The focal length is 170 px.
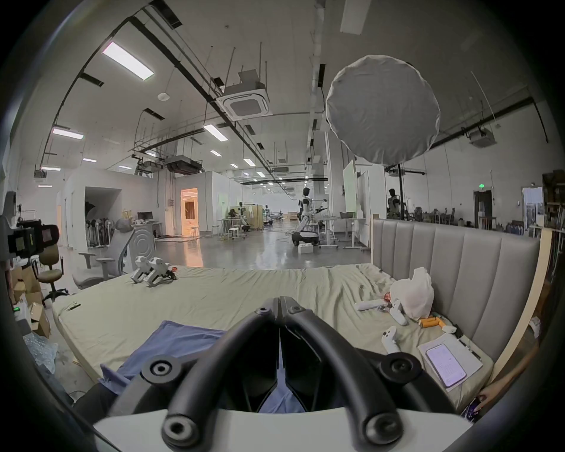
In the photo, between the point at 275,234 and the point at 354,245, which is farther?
the point at 275,234

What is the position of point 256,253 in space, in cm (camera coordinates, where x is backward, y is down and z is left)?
(-400.3, 65.5, 63.7)

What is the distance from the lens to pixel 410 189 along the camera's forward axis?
719.8cm

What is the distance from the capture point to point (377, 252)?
41.35 inches

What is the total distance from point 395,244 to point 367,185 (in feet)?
9.70

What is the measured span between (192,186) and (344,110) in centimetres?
777.5

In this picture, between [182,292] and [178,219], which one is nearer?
[182,292]

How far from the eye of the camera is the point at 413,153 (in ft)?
2.98

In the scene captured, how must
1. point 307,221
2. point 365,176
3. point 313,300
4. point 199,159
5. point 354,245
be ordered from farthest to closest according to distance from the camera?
point 199,159 → point 307,221 → point 354,245 → point 365,176 → point 313,300

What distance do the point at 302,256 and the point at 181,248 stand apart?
12.180 ft

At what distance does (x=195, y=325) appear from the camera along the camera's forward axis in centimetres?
52.9

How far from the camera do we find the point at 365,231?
3.66 meters

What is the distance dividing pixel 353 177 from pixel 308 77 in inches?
140.13

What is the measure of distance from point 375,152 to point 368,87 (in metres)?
0.49

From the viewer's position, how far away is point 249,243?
5.27m

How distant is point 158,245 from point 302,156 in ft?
25.26

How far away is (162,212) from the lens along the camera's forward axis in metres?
6.48

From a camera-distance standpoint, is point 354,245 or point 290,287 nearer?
point 290,287

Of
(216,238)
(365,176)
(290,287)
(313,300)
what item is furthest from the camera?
(216,238)

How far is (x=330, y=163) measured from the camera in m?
5.88

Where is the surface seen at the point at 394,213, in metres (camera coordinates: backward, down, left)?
(-4.224, -0.358, -3.260)

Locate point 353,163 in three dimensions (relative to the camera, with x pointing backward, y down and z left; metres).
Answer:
(-3.748, -1.538, -1.740)

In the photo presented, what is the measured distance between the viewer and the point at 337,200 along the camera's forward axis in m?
5.76
